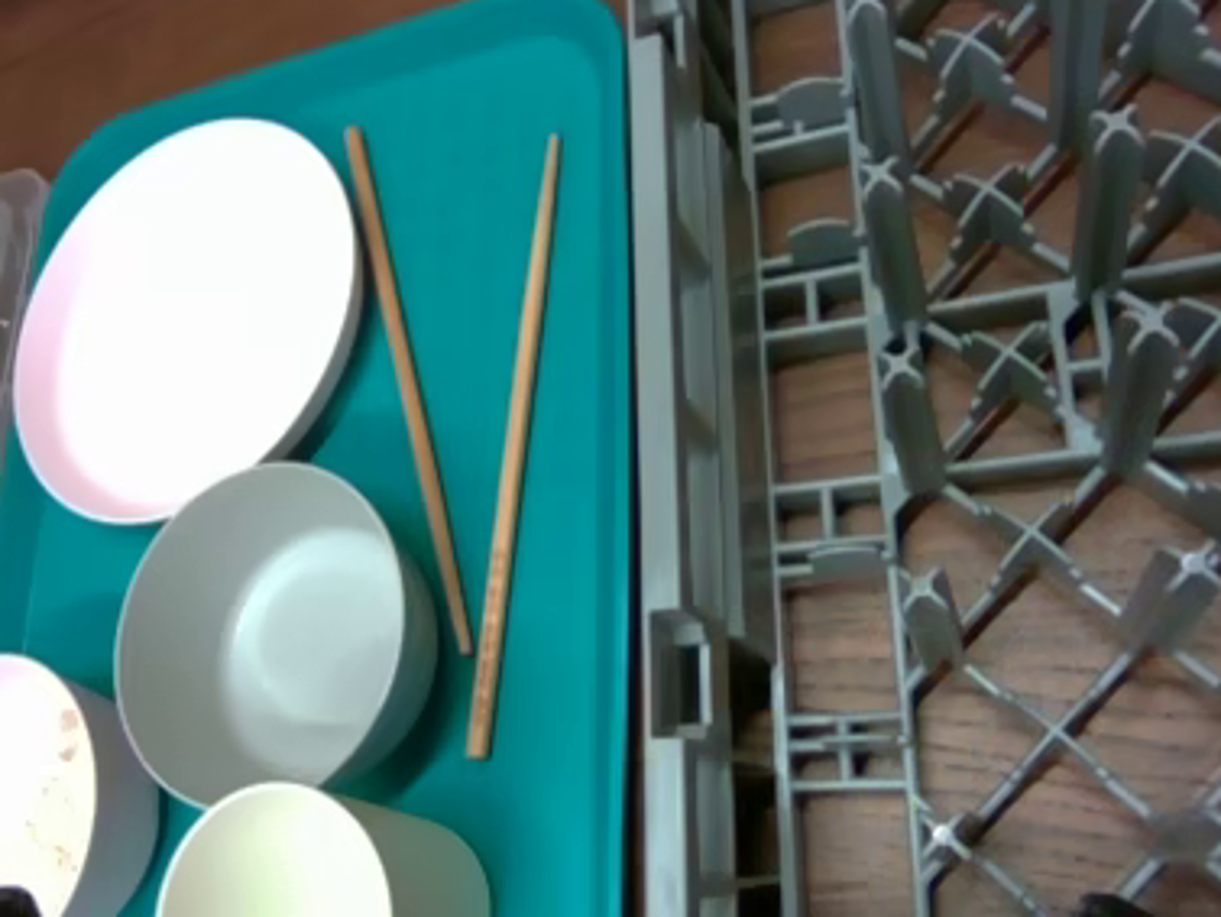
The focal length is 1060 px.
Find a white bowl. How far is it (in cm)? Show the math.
Location: (280, 610)
Edges: (196, 499), (335, 777)
Apparent size = sqrt((335 - 196)^2 + (777 - 499)^2) = 311 px
Physical size: about 11.2 cm
Depth = focal length * physical size / apparent size = 1060 * 11.2 / 311 = 38.2 cm
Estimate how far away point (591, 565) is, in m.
0.361
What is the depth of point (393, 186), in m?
0.442
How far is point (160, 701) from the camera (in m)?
0.377
